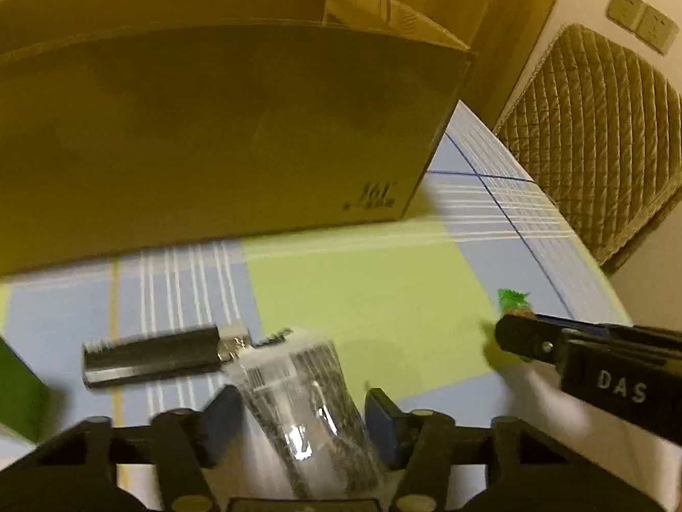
In reality, the glossy black stick is 2.2 cm wide.
The glossy black stick is at a depth of 16.5 cm.
